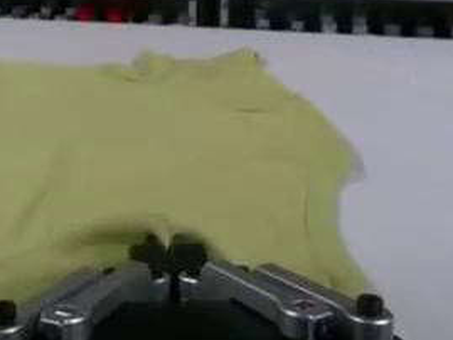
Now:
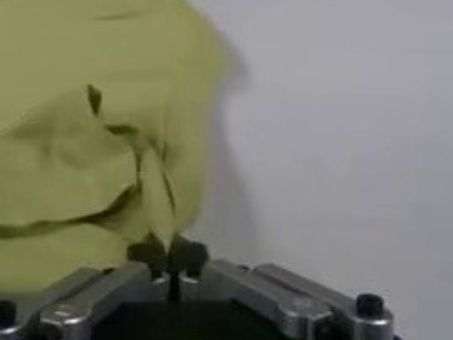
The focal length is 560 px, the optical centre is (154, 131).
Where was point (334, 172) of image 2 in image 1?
[430, 272]
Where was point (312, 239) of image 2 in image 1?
[412, 323]
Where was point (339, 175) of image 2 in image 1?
[434, 275]
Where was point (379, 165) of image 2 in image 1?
out of view
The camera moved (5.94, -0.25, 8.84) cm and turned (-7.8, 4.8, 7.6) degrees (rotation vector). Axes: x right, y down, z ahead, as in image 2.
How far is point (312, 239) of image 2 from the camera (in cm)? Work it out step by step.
In image 1: (412, 323)
Lens distortion: small
With the camera's turn undone = (412, 323) rotated by (7.8, -4.8, -7.6) degrees = (367, 206)
Disparity in x = 367 - 312 = 55 px
Pixels from centre = 367 - 154 = 213 px
Depth = (focal length * move right - pixels from centre * move ahead) / disparity = (560 * 5.94 - 213 * 8.84) / 55 = (3326.4 - 1882.92) / 55 = 1443.48 / 55 = 26.2 cm
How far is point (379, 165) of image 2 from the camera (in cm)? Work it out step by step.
In image 1: out of view, so can't triangulate
Depth ≈ 28.6 cm
